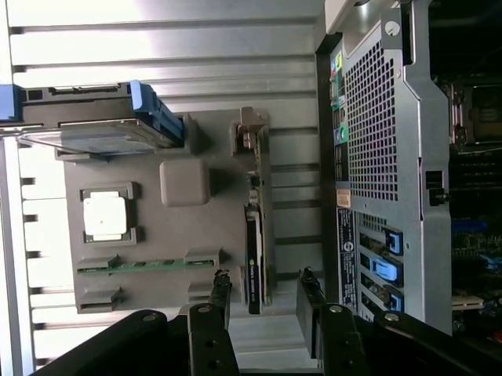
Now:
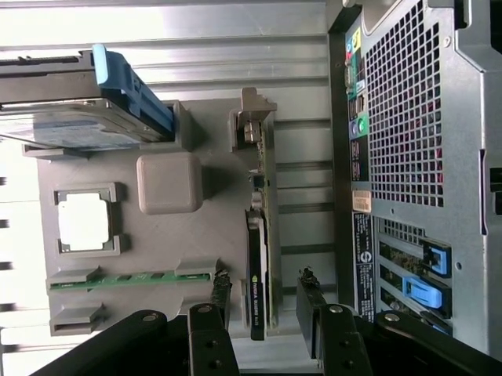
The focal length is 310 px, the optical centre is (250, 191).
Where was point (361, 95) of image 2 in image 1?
[342, 107]
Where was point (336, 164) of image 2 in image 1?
[323, 166]
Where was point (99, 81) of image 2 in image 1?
[135, 107]
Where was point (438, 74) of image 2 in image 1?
[393, 97]
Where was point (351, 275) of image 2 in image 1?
[336, 262]
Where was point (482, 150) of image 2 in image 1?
[420, 158]
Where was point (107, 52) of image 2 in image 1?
[141, 85]
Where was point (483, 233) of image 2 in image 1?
[421, 220]
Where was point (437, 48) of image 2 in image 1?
[392, 77]
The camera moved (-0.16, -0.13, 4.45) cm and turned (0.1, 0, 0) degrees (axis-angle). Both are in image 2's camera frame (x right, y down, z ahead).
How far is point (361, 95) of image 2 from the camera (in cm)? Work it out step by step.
Match in image 1: (342, 107)
Lens distortion: small
Corrected for the turn = (342, 107) rotated by (-0.1, 0, 0) degrees = (342, 108)
Disparity in x = 342 - 361 = -19 px
Pixels from centre = 342 - 250 = 92 px
Depth = (focal length × move right - pixels from centre × move ahead) / disparity = (310 × (-0.16) - 92 × 4.45) / (-19) = (-49.6 - 409.4) / (-19) = -459 / (-19) = 24.2 cm
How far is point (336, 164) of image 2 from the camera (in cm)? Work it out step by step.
Match in image 1: (323, 166)
Lens distortion: small
Corrected for the turn = (323, 166) rotated by (-0.1, 0, 0) degrees = (323, 167)
Disparity in x = 323 - 336 = -13 px
Pixels from centre = 323 - 250 = 73 px
Depth = (focal length × move right - pixels from centre × move ahead) / disparity = (310 × (-0.16) - 73 × 4.45) / (-13) = (-49.6 - 324.85) / (-13) = -374.45 / (-13) = 28.8 cm
